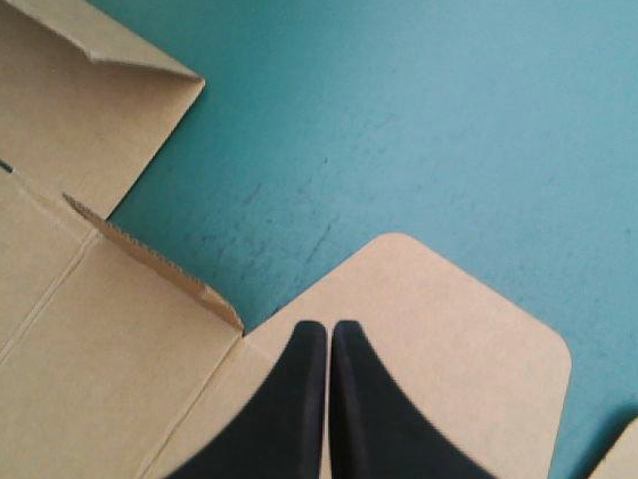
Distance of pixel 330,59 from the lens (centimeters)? 32.1
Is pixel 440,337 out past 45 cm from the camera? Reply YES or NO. NO
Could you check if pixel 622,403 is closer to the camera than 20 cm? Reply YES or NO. NO
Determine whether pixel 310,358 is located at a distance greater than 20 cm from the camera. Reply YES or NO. NO
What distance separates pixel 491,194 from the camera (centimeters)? 31.4
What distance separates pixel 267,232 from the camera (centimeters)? 31.4
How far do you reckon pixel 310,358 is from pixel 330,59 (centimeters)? 25.4
